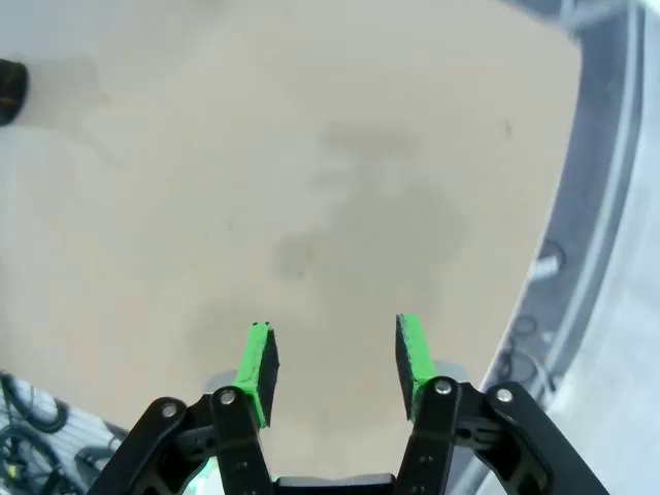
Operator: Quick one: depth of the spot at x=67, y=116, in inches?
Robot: 12.1 inches
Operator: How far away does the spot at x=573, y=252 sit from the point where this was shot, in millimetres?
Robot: 1310 millimetres
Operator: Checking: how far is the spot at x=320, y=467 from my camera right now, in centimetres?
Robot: 40.4 centimetres
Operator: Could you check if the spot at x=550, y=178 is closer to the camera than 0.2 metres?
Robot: nope
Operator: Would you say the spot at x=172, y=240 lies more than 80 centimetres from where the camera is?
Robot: nope
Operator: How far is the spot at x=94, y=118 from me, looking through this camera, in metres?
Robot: 0.310 metres
